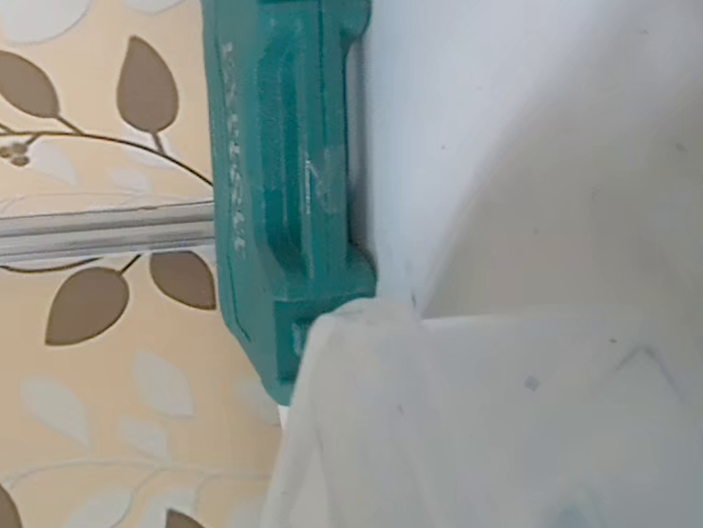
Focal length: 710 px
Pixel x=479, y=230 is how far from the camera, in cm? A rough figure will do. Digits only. 26
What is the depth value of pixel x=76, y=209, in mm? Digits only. 703
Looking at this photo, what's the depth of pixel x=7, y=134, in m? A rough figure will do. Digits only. 0.60
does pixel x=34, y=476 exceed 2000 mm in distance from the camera No.
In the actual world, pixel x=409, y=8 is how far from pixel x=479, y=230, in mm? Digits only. 98
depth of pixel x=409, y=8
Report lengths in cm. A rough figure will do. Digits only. 30
